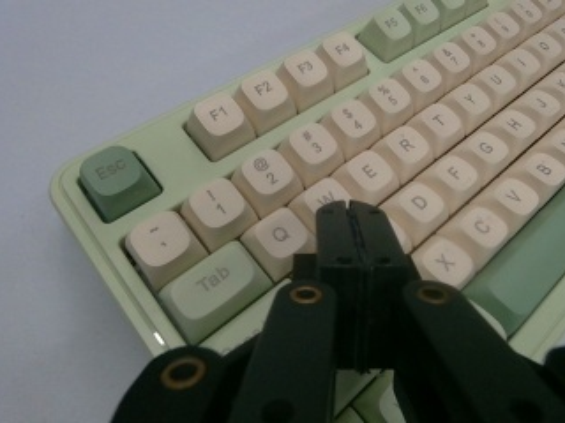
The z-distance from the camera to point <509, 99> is 15 cm.
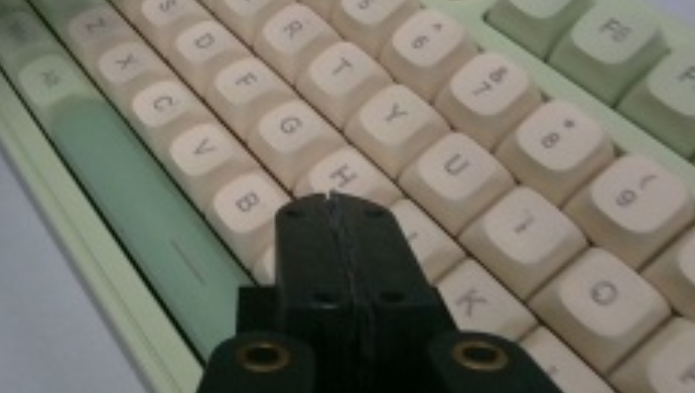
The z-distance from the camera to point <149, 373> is 13 cm.
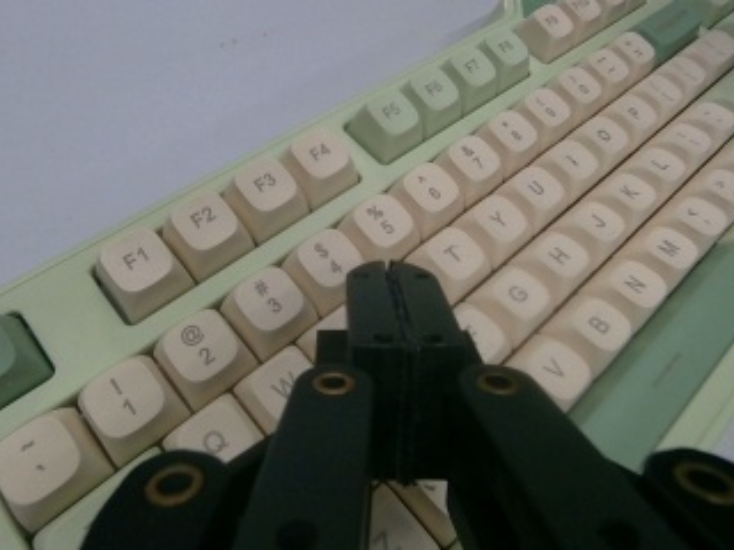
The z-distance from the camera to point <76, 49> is 21 cm.
